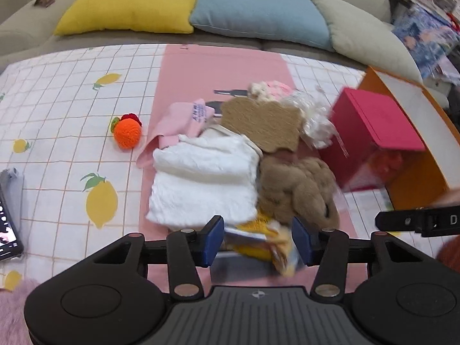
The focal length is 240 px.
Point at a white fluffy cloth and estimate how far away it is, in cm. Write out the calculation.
Pixel: (206, 183)
Edge pixels: (153, 182), (255, 181)
Apparent size = sqrt((255 - 153)**2 + (182 - 181)**2) = 102 px
True size ~ 11.6 cm
Depth = focal length * true size / apparent size = 240 * 11.6 / 102 = 27.3 cm
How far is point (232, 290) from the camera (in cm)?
6.0
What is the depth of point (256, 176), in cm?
27.3
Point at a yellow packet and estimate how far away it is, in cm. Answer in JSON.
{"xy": [263, 238], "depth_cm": 23.5}
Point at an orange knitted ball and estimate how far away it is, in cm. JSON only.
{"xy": [128, 132], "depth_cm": 29.0}
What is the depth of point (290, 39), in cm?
61.7
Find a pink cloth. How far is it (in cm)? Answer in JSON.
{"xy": [180, 122], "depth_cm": 33.3}
